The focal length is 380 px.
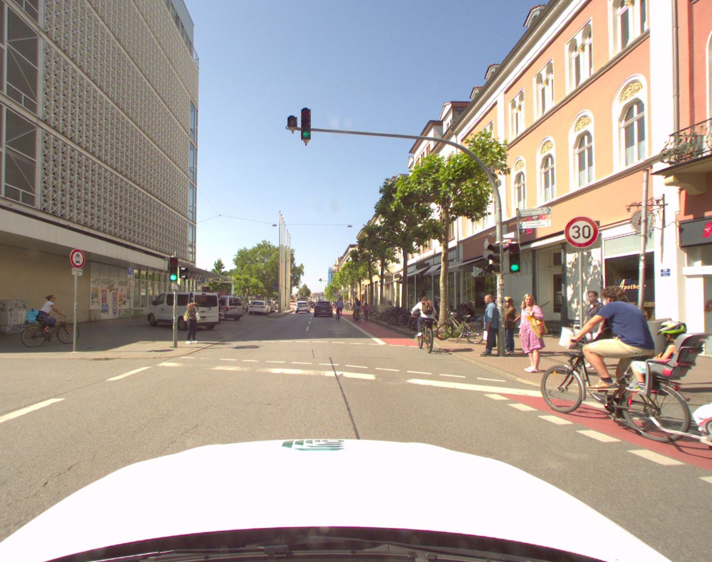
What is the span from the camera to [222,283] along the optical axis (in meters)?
52.3

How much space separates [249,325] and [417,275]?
2031 centimetres

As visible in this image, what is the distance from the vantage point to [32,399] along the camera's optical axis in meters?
5.35

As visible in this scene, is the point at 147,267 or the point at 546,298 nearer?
the point at 546,298

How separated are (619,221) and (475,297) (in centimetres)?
1396

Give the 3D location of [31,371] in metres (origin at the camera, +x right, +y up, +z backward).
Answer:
(-7.43, -2.04, -7.75)

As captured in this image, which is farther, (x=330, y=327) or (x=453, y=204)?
(x=330, y=327)

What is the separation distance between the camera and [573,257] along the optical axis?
16.9m

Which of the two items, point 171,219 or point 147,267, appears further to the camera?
point 171,219

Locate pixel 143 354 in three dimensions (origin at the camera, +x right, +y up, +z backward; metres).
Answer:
(-6.39, -2.16, -10.58)

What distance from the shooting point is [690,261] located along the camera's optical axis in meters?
12.1

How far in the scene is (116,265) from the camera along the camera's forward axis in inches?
950

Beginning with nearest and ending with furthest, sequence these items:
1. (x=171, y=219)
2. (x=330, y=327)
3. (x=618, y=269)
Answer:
(x=618, y=269) → (x=330, y=327) → (x=171, y=219)

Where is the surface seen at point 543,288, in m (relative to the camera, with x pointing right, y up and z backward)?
(8.58, -0.37, -19.20)

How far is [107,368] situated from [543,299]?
18173 mm

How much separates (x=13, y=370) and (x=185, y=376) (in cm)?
444

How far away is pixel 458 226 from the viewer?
93.6 feet

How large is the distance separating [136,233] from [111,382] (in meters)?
22.3

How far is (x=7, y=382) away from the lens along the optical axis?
256 inches

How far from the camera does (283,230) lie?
4745cm

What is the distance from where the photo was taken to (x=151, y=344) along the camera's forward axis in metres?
13.0

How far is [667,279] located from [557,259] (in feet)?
29.1

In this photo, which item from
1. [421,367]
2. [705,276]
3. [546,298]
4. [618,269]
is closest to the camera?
[421,367]
